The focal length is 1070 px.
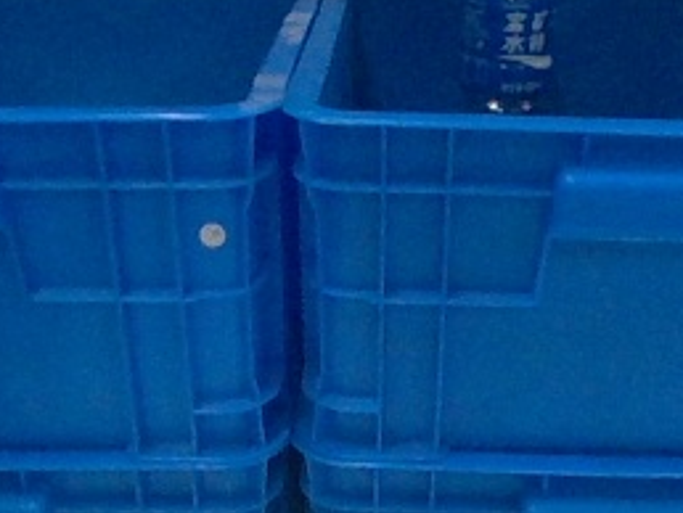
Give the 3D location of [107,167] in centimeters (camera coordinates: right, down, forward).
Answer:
(-8.9, -3.3, 42.2)

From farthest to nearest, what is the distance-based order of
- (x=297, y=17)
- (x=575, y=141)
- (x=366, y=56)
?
(x=366, y=56)
(x=297, y=17)
(x=575, y=141)

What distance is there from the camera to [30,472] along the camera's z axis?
1.561ft

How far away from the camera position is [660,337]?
0.449 meters

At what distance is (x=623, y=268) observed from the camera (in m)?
0.436

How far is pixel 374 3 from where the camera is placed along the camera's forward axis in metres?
0.804

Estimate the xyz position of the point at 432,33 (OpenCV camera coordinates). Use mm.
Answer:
(67, -160, 808)

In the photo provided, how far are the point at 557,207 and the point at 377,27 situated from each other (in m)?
0.425

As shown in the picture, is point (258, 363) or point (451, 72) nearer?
point (258, 363)

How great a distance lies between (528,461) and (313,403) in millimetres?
101

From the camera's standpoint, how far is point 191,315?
45.1cm

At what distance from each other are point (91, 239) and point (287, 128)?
90 mm

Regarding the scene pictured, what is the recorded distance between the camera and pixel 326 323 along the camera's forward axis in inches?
18.07

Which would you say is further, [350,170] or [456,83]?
[456,83]

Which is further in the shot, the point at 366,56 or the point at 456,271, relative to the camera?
the point at 366,56

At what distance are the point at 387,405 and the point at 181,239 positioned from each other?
0.379 feet

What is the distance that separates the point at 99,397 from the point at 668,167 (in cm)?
25.4

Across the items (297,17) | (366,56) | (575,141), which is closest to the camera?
(575,141)

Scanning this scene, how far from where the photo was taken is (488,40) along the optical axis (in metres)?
0.725

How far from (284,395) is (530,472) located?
0.116 meters

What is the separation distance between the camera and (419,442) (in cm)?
47.6

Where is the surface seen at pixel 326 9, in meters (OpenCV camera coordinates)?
(-0.008, -0.138, 0.637)

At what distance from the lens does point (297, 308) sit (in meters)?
0.485
